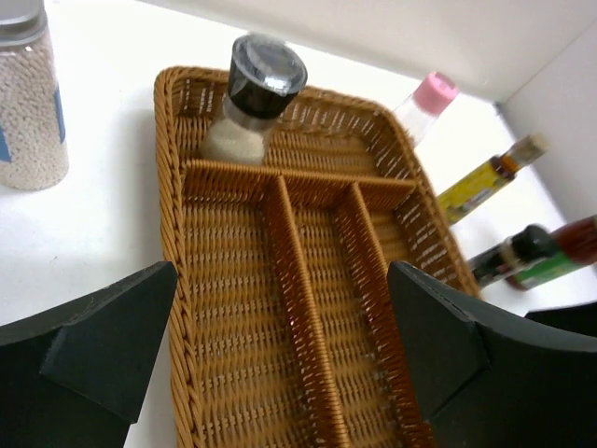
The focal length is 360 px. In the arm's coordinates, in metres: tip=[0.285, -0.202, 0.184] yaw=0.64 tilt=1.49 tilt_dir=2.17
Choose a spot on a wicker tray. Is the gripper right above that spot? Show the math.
Wicker tray: at (286, 347)
Going straight down, the gripper lands at: (196, 364)
Gap right in the image ≈ 0.073 m
Gap up in the image ≈ 0.021 m
Image right, in the arm's axes = (cos(yaw), sin(yaw)) = (cos(0.64), sin(0.64)) = (0.802, 0.597)
Image up, in the arm's axes = (-sin(yaw), cos(yaw)) = (-0.597, 0.802)
Move = gap right * image right + gap up * image up = 0.073 * (0.802, 0.597) + 0.021 * (-0.597, 0.802) = (0.046, 0.060) m
Goal = tip + move = (0.285, -0.202) + (0.046, 0.060) = (0.331, -0.142) m
Length of the move = sqrt(0.046^2 + 0.060^2) = 0.076 m
Lined up (within 0.02 m)? 0.076 >= 0.02, so no
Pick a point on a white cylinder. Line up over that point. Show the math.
White cylinder: at (34, 159)
Going straight down, the gripper lands at: (196, 364)
Gap right in the image ≈ -0.148 m
Gap up in the image ≈ 0.126 m
Image right, in the arm's axes = (cos(yaw), sin(yaw)) = (cos(0.64), sin(0.64)) = (0.802, 0.597)
Image up, in the arm's axes = (-sin(yaw), cos(yaw)) = (-0.597, 0.802)
Move = gap right * image right + gap up * image up = -0.148 * (0.802, 0.597) + 0.126 * (-0.597, 0.802) = (-0.194, 0.013) m
Goal = tip + move = (0.285, -0.202) + (-0.194, 0.013) = (0.091, -0.189) m
Length of the move = sqrt((-0.194)^2 + 0.013^2) = 0.194 m
Lined up before the move (within 0.02 m)? 0.194 >= 0.02, so no
